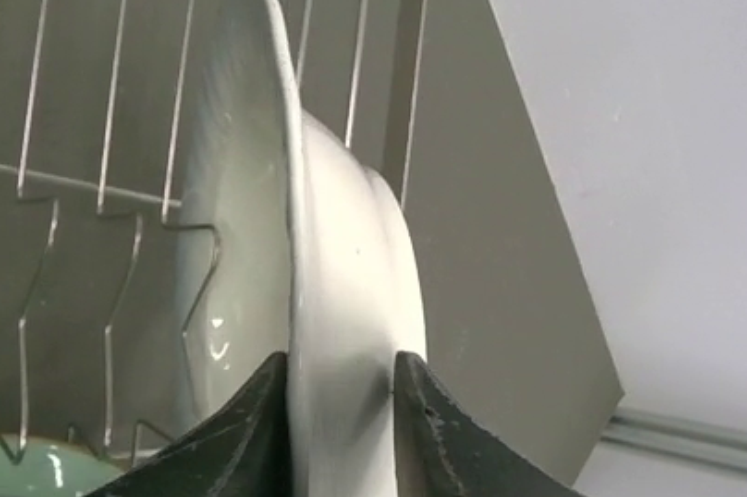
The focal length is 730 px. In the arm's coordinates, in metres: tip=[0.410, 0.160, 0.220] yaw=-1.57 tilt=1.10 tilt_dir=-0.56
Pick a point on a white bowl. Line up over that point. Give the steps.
White bowl: pixel (348, 285)
Spot straight below the gripper: (346, 370)
Offset right in the picture: about -0.007 m
Offset up in the picture: about 0.018 m
Picture right, in the arm's axes = (cos(yaw), sin(yaw)) = (cos(-1.57), sin(-1.57)) = (0.001, -1.000)
Picture up, in the arm's axes = (-sin(yaw), cos(yaw)) = (1.000, 0.001)
Move = offset right * picture right + offset up * picture up = -0.007 * (0.001, -1.000) + 0.018 * (1.000, 0.001) = (0.018, 0.007) m
Target = tip + move = (0.410, 0.160) + (0.018, 0.007) = (0.428, 0.167) m
Distance to move = sqrt(0.018^2 + 0.007^2) = 0.019 m
Lined up already (within 0.02 m)? 0.019 < 0.02, so yes
